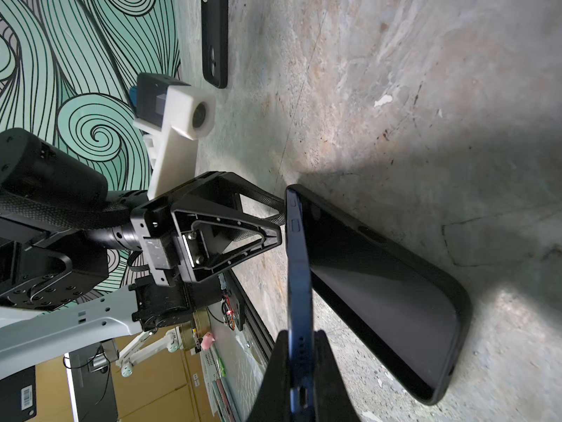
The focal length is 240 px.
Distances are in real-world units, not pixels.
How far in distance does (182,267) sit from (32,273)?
13.5 cm

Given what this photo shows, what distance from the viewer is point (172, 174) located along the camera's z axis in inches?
8.00

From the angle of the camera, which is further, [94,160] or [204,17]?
[94,160]

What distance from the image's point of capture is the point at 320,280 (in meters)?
0.177

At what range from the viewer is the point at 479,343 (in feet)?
0.324

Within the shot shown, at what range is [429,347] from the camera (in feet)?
0.358

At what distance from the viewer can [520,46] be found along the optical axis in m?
0.073

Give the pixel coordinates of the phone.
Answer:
(297, 274)

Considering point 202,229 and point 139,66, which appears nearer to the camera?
point 202,229

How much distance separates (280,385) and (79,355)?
1.068 meters

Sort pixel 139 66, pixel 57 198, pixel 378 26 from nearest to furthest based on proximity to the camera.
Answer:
pixel 378 26, pixel 57 198, pixel 139 66

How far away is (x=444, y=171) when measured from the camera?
100 mm

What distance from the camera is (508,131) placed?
79 mm

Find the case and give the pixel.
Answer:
(392, 292)

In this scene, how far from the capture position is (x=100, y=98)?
0.560 m

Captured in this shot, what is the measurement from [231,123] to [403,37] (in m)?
0.258

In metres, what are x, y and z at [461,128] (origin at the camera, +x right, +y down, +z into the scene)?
(0.075, -0.032, 0.092)

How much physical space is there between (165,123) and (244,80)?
13.2 cm

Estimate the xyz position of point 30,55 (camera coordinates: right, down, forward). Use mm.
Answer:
(-472, -276, 492)
